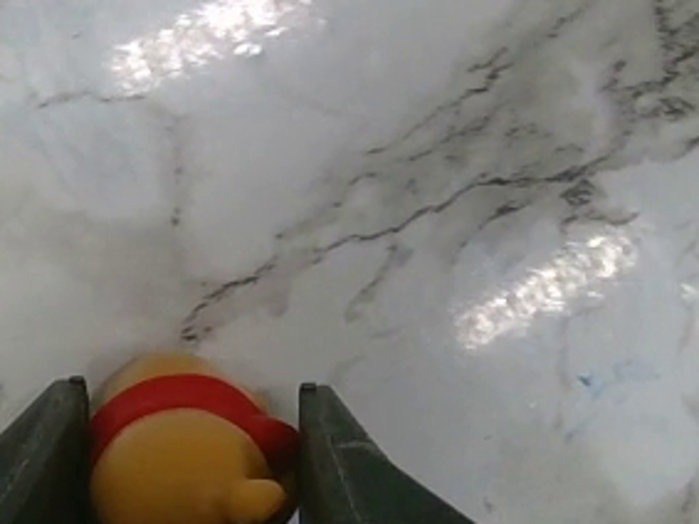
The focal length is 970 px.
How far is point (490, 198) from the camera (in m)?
0.165
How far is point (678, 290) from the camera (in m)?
0.172
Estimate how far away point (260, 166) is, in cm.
15.9
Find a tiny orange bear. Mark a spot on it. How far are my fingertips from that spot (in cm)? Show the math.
Where the fingertips would meet: at (194, 411), depth ~ 14.9 cm
Tiny orange bear: at (193, 463), depth ~ 12.1 cm
Forward = object depth - fingertip depth = 12.1 - 14.9 = -2.8 cm
Right of the fingertips ~ 0.1 cm
Down from the fingertips ~ 0.3 cm
Total distance = sqrt(forward**2 + right**2 + down**2) = sqrt((-2.8)**2 + 0.1**2 + 0.3**2) = 2.8 cm
